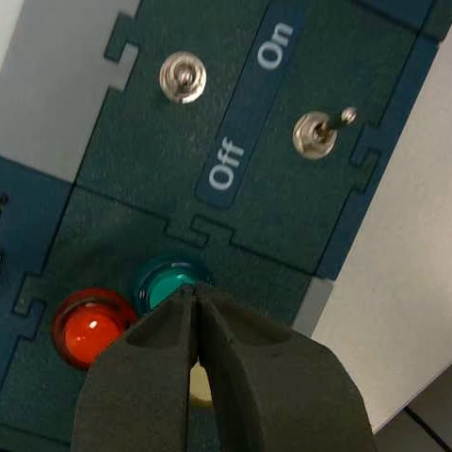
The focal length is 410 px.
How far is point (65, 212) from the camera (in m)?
0.151
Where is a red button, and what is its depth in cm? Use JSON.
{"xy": [94, 315], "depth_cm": 15.0}
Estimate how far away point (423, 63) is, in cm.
15.4
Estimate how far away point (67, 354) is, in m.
0.154
